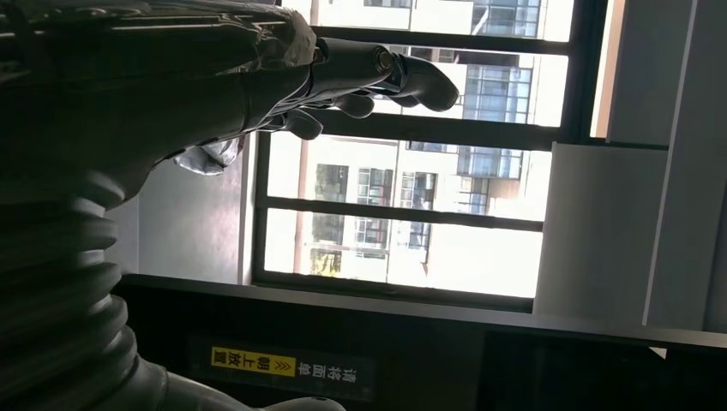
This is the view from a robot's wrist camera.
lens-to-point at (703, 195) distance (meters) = 1.93
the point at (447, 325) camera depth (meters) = 0.36
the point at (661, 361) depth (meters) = 0.34
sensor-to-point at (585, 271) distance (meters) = 2.11
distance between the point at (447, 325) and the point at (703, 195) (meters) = 2.32
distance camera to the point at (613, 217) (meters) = 2.10
